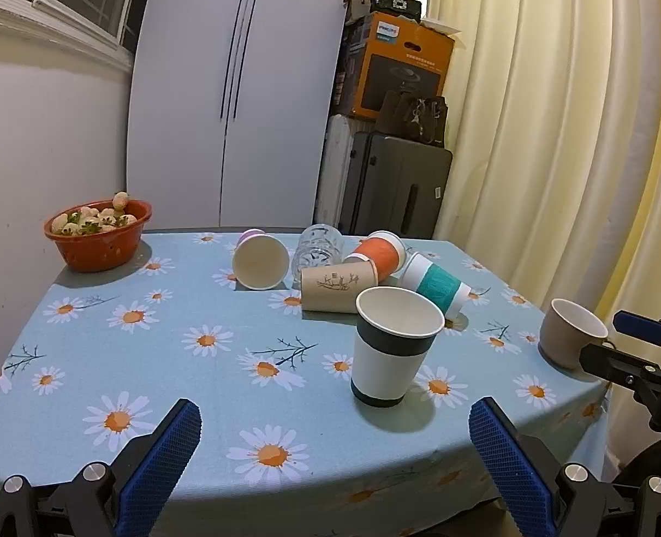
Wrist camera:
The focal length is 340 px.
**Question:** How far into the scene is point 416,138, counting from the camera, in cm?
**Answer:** Maybe 131.3 cm.

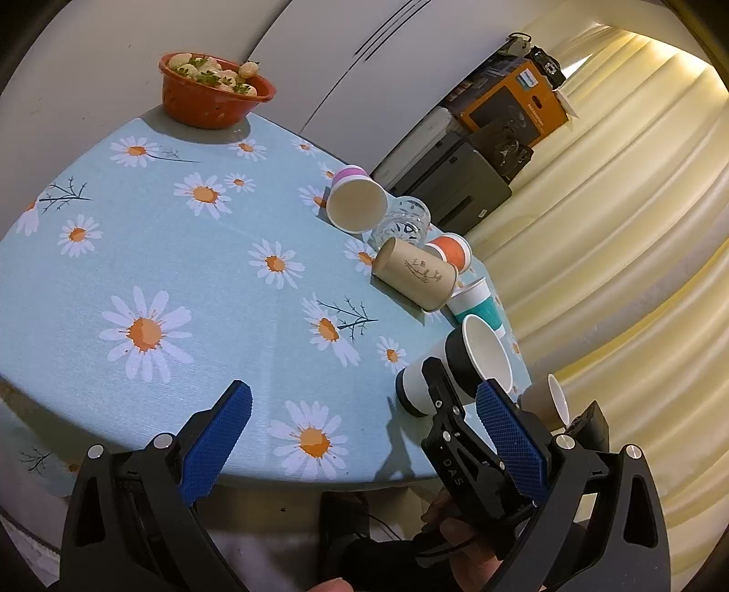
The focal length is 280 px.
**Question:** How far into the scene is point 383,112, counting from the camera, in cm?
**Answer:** Maybe 129.4 cm.

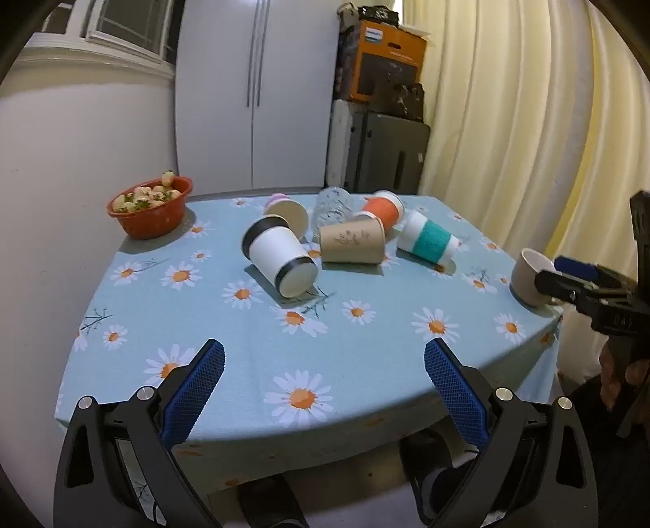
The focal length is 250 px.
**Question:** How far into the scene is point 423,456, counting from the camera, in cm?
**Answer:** Maybe 43.2 cm.

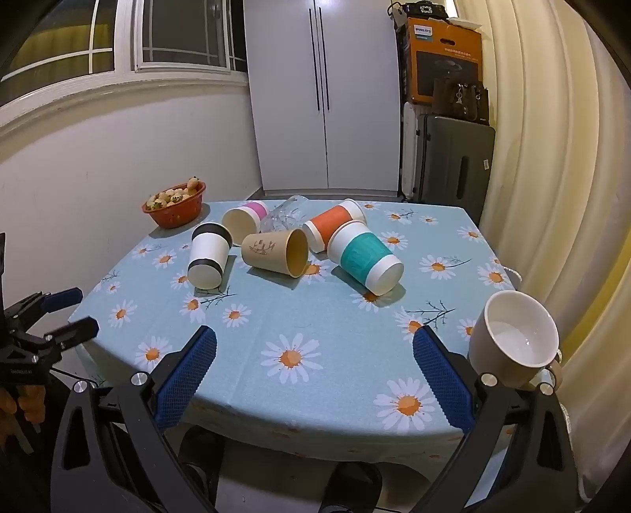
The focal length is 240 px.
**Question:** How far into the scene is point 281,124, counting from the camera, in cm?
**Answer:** Maybe 146.7 cm.

